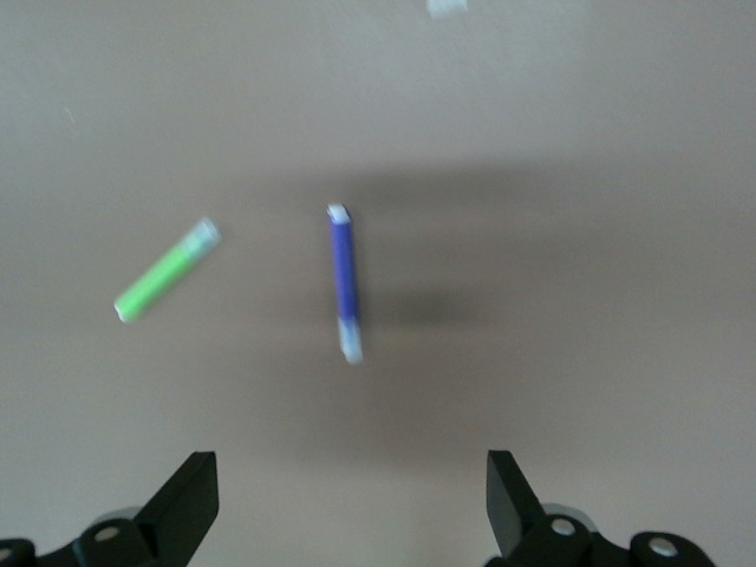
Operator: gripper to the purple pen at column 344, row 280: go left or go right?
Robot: left
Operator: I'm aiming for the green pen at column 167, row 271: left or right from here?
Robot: left
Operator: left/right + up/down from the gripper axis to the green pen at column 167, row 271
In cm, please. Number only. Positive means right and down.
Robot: (-17.7, -5.7)
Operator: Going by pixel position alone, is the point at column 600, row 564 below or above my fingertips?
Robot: below
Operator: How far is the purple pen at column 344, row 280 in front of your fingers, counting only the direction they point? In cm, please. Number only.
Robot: 21.3
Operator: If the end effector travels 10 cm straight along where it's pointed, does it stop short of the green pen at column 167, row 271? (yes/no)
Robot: yes
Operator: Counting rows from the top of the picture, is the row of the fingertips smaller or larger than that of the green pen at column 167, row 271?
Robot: larger
